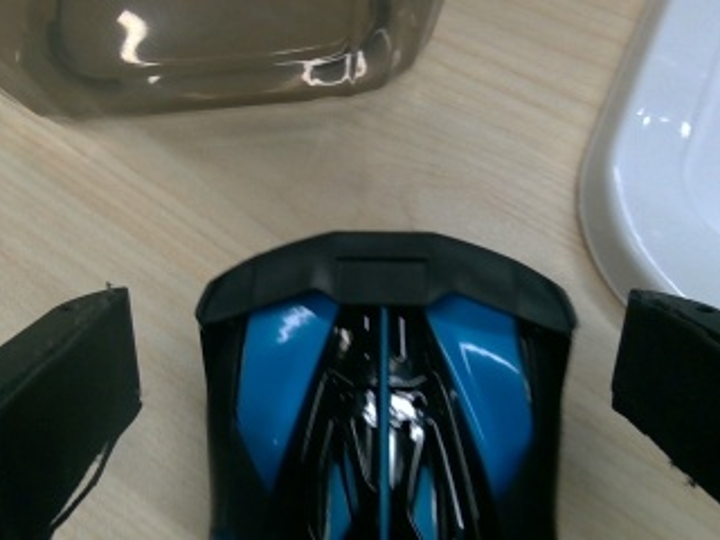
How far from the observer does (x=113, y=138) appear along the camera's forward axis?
13.7 centimetres

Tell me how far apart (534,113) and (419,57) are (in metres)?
0.037

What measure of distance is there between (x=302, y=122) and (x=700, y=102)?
10.8 cm

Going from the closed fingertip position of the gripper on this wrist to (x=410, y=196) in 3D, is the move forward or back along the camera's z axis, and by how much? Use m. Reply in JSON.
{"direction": "forward", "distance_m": 0.019}

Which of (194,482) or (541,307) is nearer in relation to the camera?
(541,307)

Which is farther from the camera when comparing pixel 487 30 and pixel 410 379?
pixel 487 30

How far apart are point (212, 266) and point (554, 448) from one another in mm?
88

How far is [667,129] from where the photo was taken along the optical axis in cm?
13.3

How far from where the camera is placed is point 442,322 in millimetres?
91

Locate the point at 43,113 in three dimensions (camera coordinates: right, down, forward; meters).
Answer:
(-0.093, -0.046, 0.138)

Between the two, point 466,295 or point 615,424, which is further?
point 615,424

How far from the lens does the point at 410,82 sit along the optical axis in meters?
0.143

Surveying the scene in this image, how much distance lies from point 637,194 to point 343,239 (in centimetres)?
8.0

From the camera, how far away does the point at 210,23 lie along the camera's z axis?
14.6 cm

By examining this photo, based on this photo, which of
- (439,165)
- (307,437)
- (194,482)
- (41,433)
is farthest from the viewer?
(439,165)

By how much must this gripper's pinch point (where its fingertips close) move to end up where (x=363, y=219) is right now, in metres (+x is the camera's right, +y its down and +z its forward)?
(-0.001, -0.020, 0.017)

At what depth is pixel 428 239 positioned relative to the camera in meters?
0.095

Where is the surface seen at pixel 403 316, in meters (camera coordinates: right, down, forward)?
(0.008, 0.008, 0.090)

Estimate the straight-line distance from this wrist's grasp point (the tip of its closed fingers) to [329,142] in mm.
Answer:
49

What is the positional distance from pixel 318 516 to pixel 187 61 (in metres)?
0.128

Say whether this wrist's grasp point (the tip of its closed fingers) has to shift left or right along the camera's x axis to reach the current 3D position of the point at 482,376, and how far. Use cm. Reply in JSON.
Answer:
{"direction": "right", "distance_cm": 2.0}

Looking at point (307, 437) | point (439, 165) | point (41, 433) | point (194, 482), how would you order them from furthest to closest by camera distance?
point (439, 165)
point (194, 482)
point (307, 437)
point (41, 433)

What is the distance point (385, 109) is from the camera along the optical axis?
140 mm

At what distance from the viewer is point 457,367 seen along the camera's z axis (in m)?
0.089

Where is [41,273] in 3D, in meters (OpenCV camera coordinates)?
(-0.085, 0.001, 0.125)

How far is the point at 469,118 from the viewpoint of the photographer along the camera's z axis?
0.457ft
